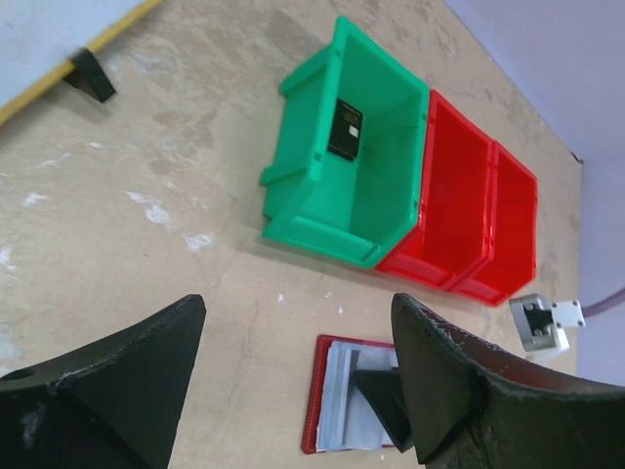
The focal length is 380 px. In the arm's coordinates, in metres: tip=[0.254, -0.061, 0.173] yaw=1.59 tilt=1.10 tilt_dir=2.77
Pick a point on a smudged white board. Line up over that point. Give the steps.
Smudged white board: at (42, 31)
Spot straight below the gripper: (167, 296)
Error right in the picture: about -0.089 m
Error up in the picture: about 0.147 m
Picture right, in the arm's axes = (cos(yaw), sin(yaw)) = (cos(1.59), sin(1.59)) = (-0.019, 1.000)
Picture up, in the arm's axes = (-sin(yaw), cos(yaw)) = (-1.000, -0.019)
Move = error right * picture right + error up * picture up = -0.089 * (-0.019, 1.000) + 0.147 * (-1.000, -0.019) = (-0.145, -0.092) m
New position = tip + move = (0.254, -0.061) + (-0.145, -0.092) = (0.109, -0.153) m
Length of the move = sqrt((-0.145)^2 + (-0.092)^2) = 0.172 m
Lined up before moving (within 0.02 m)? 0.172 >= 0.02, so no
